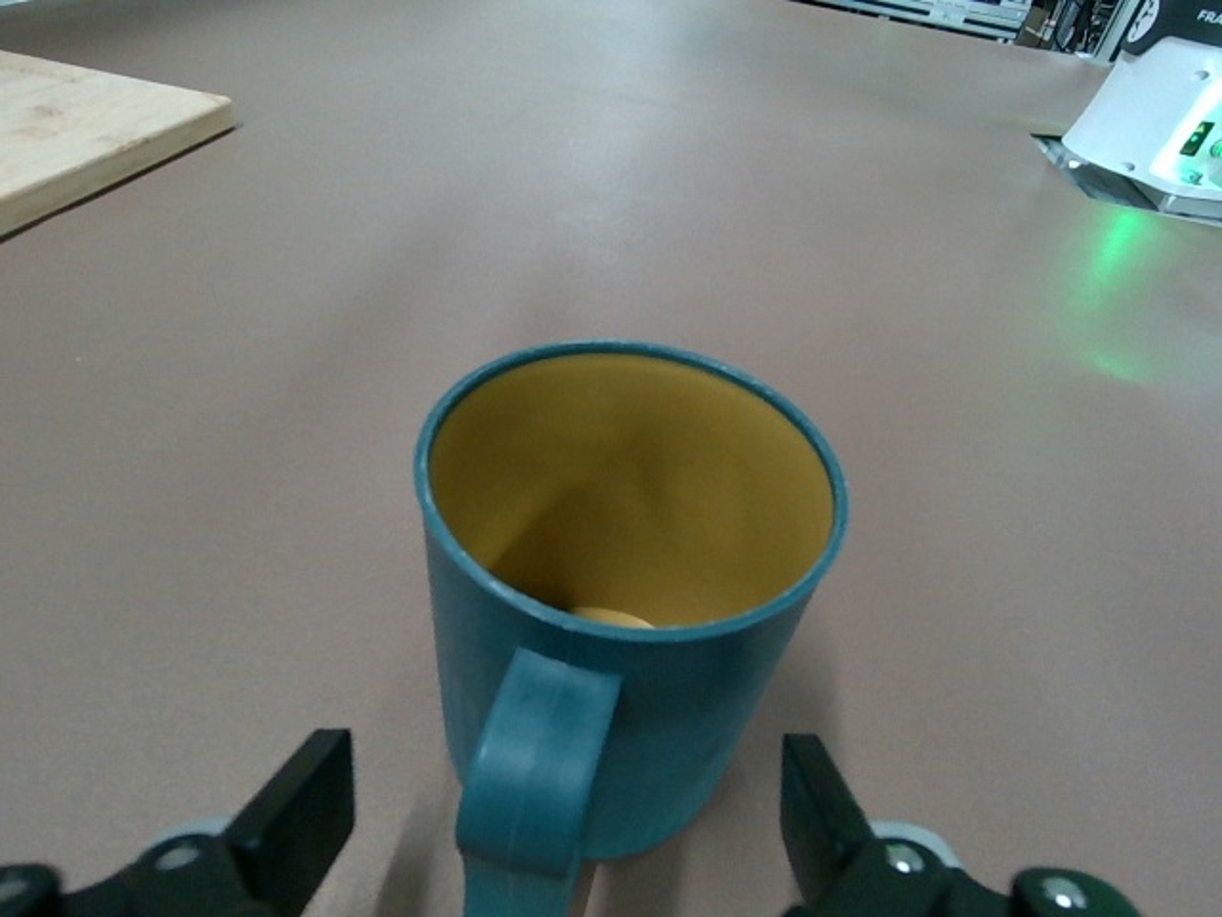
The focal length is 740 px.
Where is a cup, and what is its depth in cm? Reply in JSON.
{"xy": [634, 511], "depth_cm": 19.1}
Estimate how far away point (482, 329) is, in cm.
33.8
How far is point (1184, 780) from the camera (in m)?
0.21
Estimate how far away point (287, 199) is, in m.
0.41
